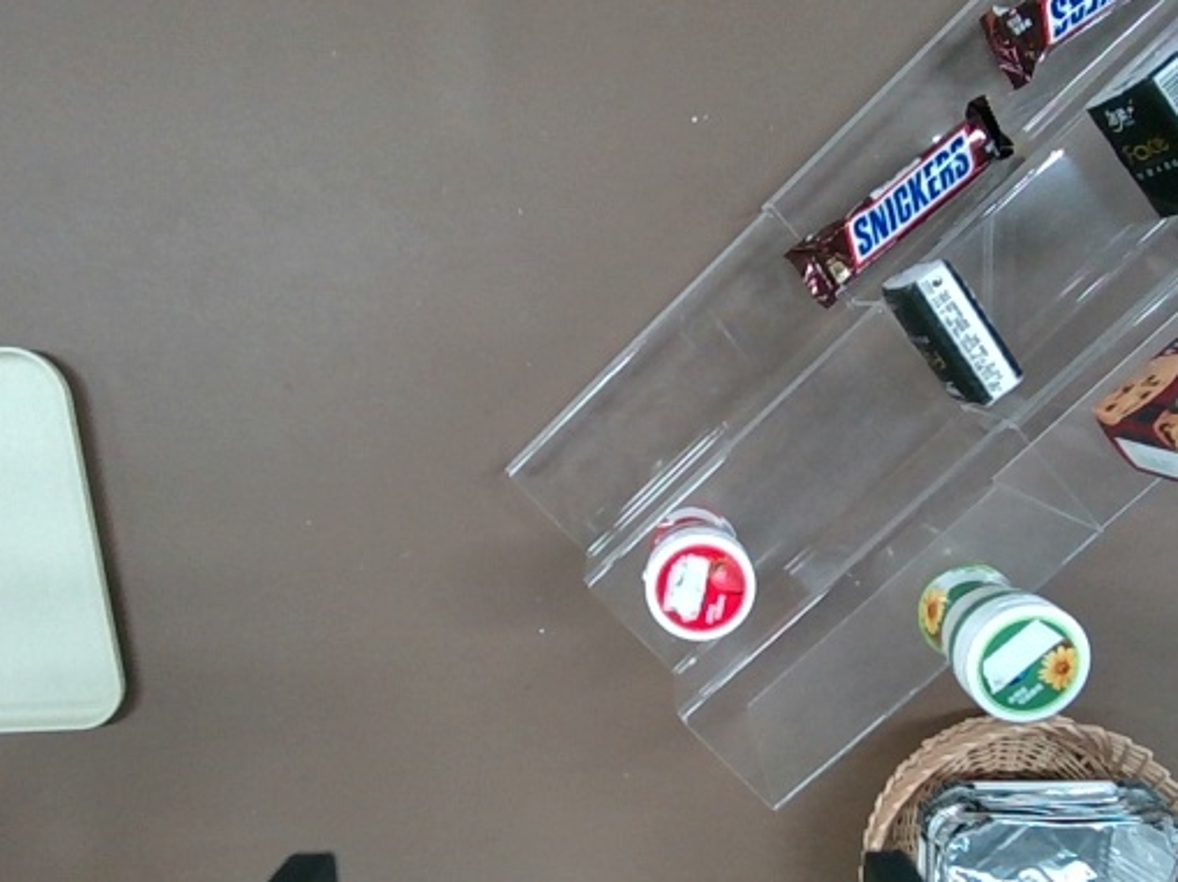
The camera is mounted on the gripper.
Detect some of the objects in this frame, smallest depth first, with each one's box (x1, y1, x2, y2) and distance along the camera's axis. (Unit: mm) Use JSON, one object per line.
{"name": "white round object", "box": [949, 593, 1090, 722], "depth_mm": 370}
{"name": "chocolate bar", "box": [882, 262, 1023, 405], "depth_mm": 401}
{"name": "white red cup", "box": [643, 507, 757, 641], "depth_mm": 410}
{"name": "chocolate bar", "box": [785, 97, 1014, 308], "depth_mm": 485}

